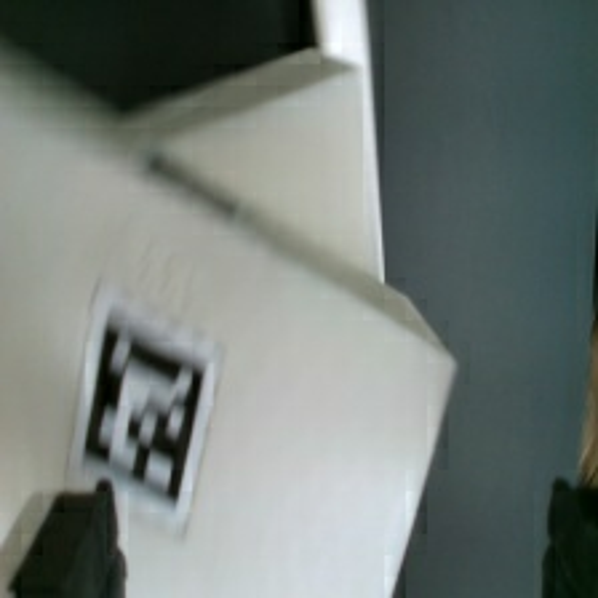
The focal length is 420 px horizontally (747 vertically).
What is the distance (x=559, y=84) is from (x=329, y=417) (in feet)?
0.777

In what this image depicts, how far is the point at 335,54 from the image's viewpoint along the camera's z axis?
213mm

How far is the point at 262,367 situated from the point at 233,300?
0.010 meters

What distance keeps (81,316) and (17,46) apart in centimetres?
19.3

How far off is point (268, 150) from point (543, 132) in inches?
8.59

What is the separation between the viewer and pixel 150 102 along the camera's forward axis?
9.26 inches

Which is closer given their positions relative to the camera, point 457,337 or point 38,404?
point 38,404

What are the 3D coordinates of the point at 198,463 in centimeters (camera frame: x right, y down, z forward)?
(-2.3, 2.1, 9.1)

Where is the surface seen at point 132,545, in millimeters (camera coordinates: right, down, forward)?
(-38, 31, 93)

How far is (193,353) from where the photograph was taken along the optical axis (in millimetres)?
87

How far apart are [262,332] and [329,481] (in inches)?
0.98

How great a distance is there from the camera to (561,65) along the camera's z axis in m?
0.253

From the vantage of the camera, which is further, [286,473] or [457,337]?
[457,337]

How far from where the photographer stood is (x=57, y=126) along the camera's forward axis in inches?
3.09

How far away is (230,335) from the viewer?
0.087 m

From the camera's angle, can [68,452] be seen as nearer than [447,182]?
Yes

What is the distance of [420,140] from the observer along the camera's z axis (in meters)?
0.252

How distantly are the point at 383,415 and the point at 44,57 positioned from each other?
0.223 meters

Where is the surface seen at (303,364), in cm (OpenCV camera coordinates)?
(0.0, 0.8, 8.9)

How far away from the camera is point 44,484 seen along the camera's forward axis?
90mm

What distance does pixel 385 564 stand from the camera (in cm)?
9.9
